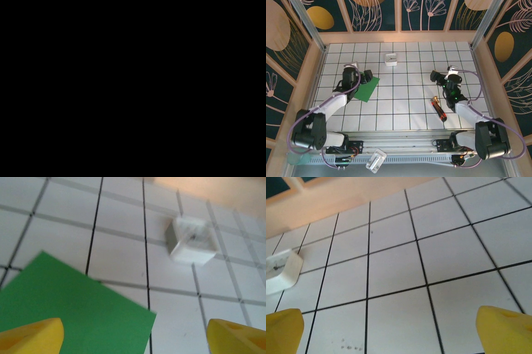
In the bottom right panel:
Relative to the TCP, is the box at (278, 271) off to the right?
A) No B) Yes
A)
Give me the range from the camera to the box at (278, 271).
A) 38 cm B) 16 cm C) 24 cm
A)
